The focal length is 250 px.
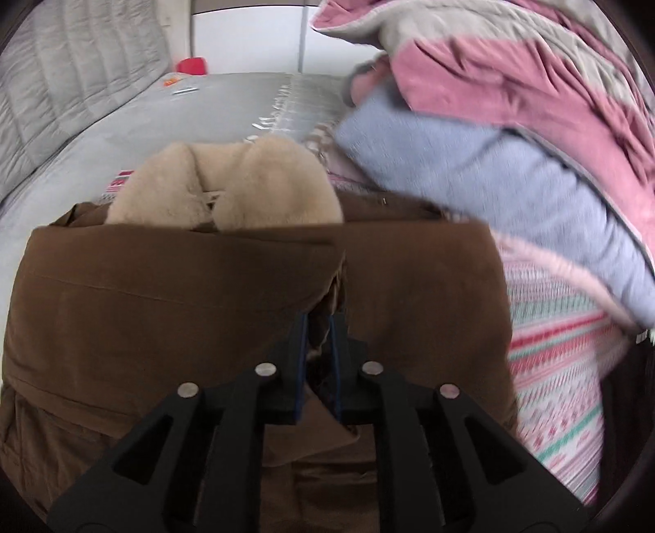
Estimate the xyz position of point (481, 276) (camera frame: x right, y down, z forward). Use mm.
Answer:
(133, 14, 175)

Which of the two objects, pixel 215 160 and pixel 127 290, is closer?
pixel 127 290

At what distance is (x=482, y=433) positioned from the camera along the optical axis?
0.04 metres

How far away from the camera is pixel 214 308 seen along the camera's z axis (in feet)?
0.50

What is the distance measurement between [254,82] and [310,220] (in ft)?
2.71

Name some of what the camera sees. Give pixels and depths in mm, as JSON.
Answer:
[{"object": "brown coat", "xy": [172, 311], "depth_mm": 146}]

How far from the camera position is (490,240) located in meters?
0.20

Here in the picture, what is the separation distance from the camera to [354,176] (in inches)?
10.95

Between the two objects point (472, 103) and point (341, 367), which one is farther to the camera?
point (472, 103)

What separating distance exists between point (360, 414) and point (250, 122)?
54.5 cm

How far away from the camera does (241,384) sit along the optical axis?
0.07m

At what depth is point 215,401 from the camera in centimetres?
6.4

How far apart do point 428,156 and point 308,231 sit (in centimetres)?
13.9

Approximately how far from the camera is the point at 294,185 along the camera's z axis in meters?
0.22

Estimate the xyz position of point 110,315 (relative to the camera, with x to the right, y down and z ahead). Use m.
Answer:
(-0.152, 0.041, 0.132)

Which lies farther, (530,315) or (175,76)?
(175,76)

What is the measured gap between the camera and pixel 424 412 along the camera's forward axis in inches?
2.37

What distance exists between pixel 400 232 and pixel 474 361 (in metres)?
0.12
